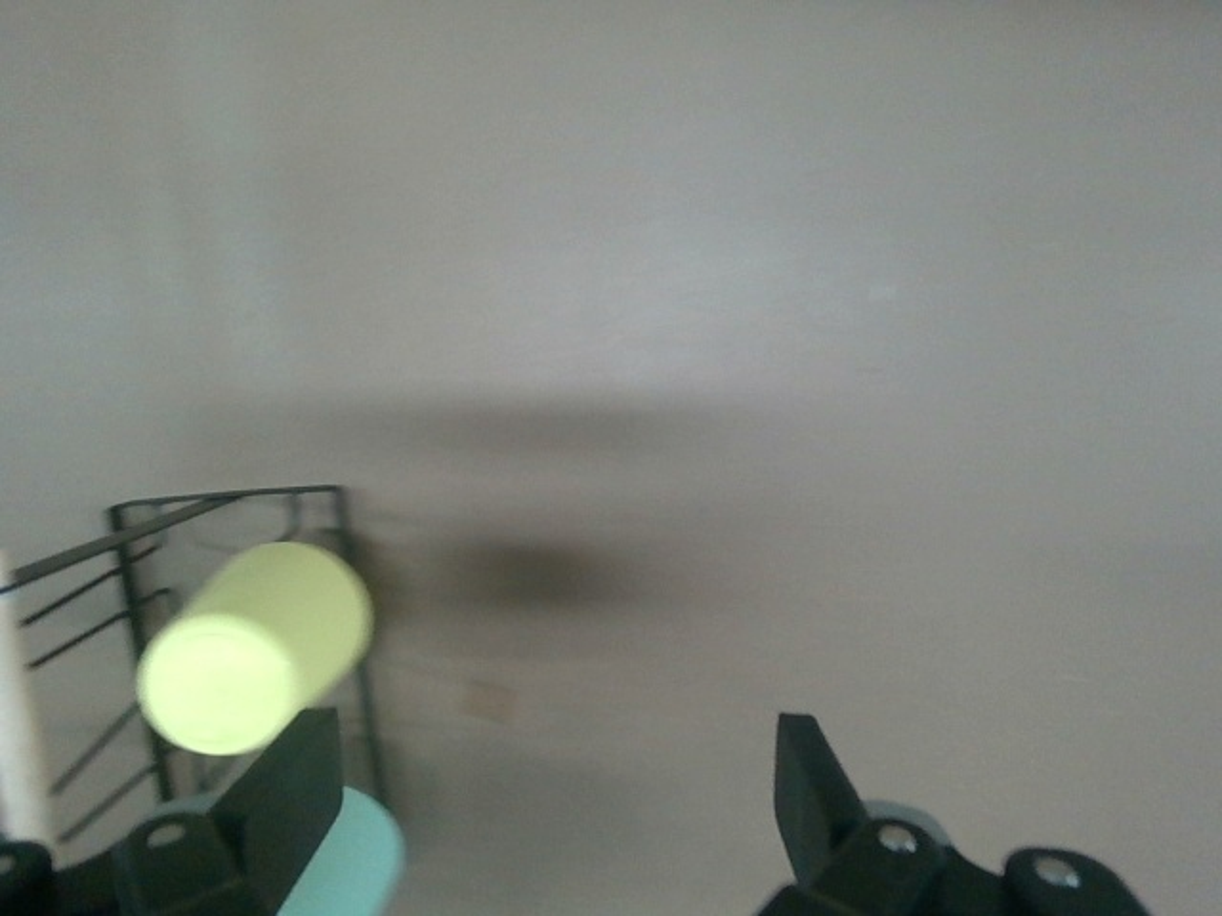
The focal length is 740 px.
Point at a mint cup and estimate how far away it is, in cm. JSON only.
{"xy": [365, 859], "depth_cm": 34.1}
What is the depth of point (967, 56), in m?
0.39
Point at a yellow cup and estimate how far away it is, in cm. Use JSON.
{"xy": [249, 651], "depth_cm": 28.2}
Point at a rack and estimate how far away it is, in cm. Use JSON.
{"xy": [342, 516], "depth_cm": 42.3}
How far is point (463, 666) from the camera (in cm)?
43.8
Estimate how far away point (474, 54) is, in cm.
38.9
